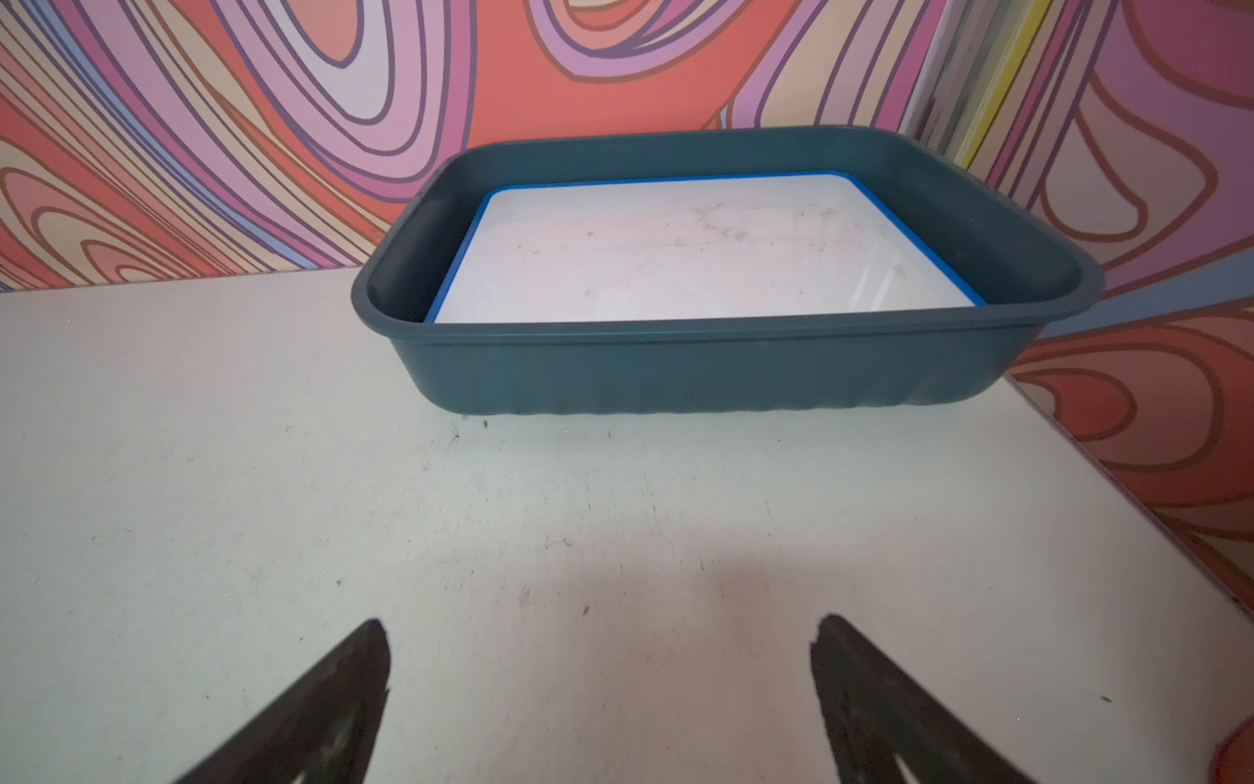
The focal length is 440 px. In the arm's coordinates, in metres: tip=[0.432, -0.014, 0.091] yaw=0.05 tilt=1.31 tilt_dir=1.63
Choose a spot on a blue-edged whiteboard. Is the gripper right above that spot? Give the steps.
Blue-edged whiteboard: at (777, 243)
Going straight down, the gripper lands at: (613, 745)
Offset right in the picture: about 0.112 m
Offset up in the picture: about 0.249 m
Picture right, in the arm's axes = (cos(yaw), sin(yaw)) = (cos(0.05), sin(0.05)) = (0.999, 0.050)
Picture up, in the arm's axes = (-sin(yaw), cos(yaw)) = (-0.050, 0.999)
Move = offset right * picture right + offset up * picture up = 0.112 * (0.999, 0.050) + 0.249 * (-0.050, 0.999) = (0.099, 0.254) m
Target = tip + move = (0.432, -0.014) + (0.099, 0.254) = (0.531, 0.240) m
Length of the move = sqrt(0.099^2 + 0.254^2) = 0.273 m
Lined up (within 0.02 m)? 0.273 >= 0.02, so no
